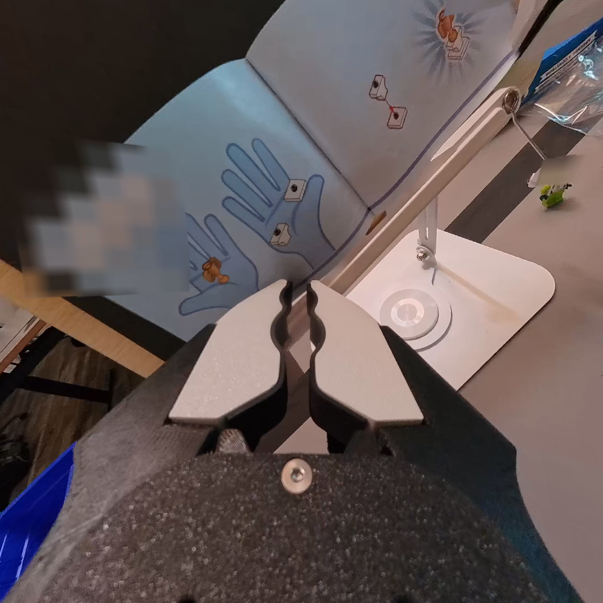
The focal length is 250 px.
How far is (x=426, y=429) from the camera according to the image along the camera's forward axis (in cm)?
6.2

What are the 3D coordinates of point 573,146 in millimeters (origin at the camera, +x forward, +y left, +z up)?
(285, -306, 174)

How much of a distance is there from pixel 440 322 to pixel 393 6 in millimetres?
240

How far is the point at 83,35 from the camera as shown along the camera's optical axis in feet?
0.335

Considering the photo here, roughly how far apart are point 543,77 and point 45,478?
86.8cm

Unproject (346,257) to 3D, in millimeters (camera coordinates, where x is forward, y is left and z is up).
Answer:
(149, -26, 26)

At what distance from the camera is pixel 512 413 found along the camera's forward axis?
209 millimetres

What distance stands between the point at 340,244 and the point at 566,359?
8.57 inches

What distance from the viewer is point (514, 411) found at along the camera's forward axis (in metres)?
0.208

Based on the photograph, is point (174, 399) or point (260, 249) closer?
point (174, 399)

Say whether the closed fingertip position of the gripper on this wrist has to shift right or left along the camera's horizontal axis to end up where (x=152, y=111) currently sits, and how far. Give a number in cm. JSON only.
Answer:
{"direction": "left", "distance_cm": 6.5}

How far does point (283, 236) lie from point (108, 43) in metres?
0.105

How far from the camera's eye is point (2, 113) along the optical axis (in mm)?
102

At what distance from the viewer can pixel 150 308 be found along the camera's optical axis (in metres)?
0.135

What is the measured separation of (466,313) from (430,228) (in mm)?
94

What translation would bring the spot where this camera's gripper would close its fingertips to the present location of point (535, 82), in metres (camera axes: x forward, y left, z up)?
(0.177, -0.298, 0.268)

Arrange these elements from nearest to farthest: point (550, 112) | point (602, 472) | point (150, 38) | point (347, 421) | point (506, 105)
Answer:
point (347, 421) → point (150, 38) → point (506, 105) → point (602, 472) → point (550, 112)

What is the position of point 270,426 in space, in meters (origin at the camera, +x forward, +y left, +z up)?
(0.074, 0.009, -0.037)

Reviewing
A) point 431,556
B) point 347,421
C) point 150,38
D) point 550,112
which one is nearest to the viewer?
point 431,556

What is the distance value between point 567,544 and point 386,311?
0.694 feet

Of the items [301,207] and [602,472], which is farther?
[602,472]

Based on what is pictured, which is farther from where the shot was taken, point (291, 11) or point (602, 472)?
point (602, 472)

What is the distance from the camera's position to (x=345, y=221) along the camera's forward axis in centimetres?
14.4

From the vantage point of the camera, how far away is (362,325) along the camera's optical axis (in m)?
0.095

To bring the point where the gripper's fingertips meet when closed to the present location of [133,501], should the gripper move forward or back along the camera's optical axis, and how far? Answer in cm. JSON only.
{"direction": "back", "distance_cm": 9.9}

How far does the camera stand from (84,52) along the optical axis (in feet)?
0.339

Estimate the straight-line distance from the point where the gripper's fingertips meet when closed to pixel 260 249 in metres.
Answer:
0.029
